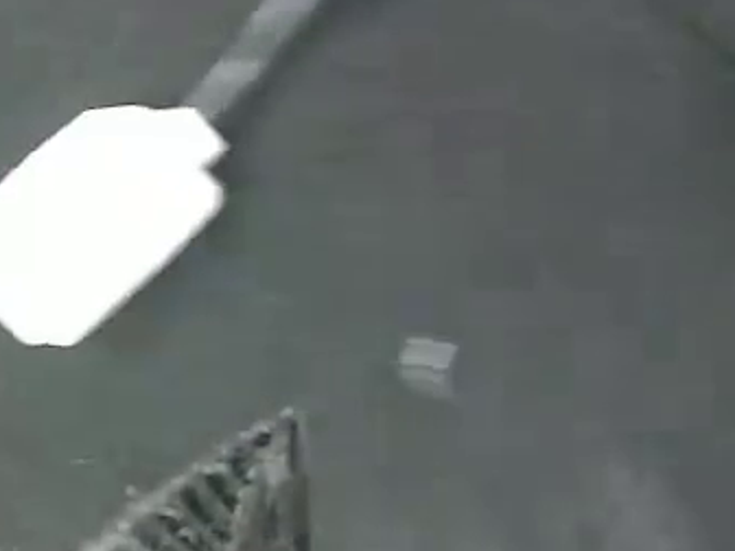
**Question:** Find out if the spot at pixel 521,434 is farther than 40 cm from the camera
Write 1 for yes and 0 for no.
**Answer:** 0

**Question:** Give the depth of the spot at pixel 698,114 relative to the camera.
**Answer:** The spot at pixel 698,114 sits about 23 cm away.

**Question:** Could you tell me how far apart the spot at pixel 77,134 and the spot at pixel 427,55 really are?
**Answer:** It's about 8 cm.

